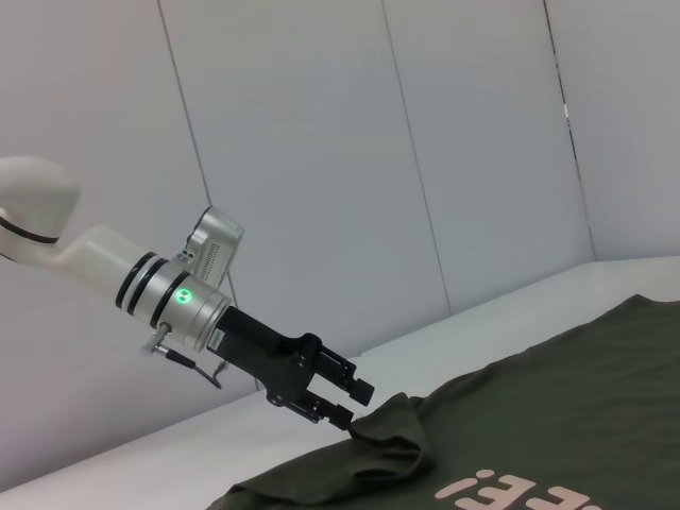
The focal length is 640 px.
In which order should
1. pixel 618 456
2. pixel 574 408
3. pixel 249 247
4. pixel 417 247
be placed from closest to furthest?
pixel 618 456
pixel 574 408
pixel 249 247
pixel 417 247

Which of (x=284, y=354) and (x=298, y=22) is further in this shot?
(x=298, y=22)

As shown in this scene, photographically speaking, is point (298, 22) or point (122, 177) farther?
point (298, 22)

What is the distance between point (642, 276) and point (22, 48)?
96.7 centimetres

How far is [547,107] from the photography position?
49.98 inches

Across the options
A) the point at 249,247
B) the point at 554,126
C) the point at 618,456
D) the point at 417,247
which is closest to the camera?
the point at 618,456

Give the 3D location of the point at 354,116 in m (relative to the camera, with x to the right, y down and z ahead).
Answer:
(0.013, -0.232, 1.057)

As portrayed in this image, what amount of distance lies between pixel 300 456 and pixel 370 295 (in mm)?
495

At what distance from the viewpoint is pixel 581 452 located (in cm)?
48.4

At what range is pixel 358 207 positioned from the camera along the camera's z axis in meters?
1.05

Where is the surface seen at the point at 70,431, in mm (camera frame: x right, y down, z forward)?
(-342, 216, 808)

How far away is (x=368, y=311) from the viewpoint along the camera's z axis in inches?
41.16

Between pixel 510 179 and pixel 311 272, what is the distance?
46.2cm

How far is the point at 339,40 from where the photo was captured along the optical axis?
1.05m

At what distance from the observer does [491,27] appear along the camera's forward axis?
1.21m

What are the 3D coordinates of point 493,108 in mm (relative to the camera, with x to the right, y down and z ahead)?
(274, -278, 1206)

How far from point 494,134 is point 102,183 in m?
0.71

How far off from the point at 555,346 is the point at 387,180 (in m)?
0.43

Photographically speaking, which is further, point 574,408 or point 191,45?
point 191,45

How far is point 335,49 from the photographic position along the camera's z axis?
104.7 centimetres

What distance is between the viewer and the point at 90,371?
827 millimetres

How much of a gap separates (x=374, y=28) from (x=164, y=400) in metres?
0.68

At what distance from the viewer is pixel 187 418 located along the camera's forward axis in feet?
2.88
